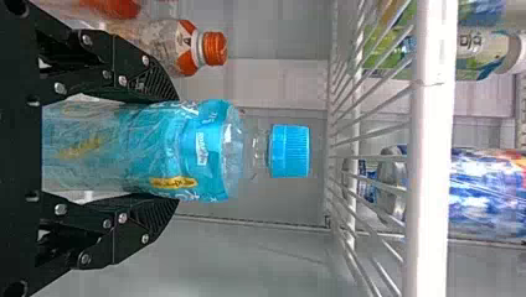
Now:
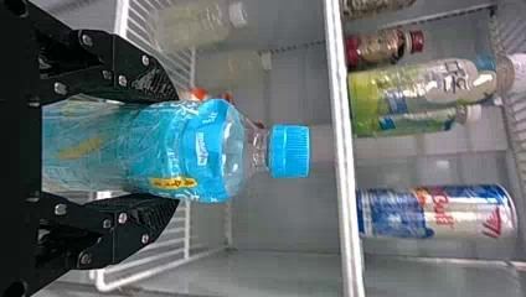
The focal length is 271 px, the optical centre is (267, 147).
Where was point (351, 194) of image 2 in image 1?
[449, 155]
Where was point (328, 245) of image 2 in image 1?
[288, 213]
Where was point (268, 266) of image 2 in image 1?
[214, 243]
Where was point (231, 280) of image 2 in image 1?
[157, 272]
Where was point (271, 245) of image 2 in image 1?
[215, 209]
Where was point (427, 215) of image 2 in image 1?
out of view
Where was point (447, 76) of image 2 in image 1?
out of view
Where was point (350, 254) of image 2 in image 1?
[432, 282]
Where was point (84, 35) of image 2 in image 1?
on the gripper
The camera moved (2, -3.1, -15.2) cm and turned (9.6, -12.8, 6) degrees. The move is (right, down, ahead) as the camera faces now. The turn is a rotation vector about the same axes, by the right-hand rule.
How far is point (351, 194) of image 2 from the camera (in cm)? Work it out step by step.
In image 1: (449, 155)
Lens distortion: small
Without the rotation = (449, 155) rotated by (-9.6, 12.8, -6) degrees = (561, 181)
Disparity in x = 561 − 351 = 210 px
Pixels from centre = 561 − 267 = 294 px
Depth = (focal length × move right − pixels from centre × move ahead) / disparity = (271 × 2 − 294 × (-15.2)) / 210 = (542 − (-4468.8)) / 210 = 5010.8 / 210 = 23.9 cm
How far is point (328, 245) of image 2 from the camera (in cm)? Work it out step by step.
In image 1: (288, 213)
Lens distortion: small
Without the rotation = (288, 213) rotated by (-9.6, 12.8, -6) degrees = (365, 262)
Disparity in x = 365 − 328 = 37 px
Pixels from centre = 365 − 267 = 98 px
Depth = (focal length × move right − pixels from centre × move ahead) / disparity = (271 × 2 − 98 × (-15.2)) / 37 = (542 − (-1489.6)) / 37 = 2031.6 / 37 = 54.9 cm
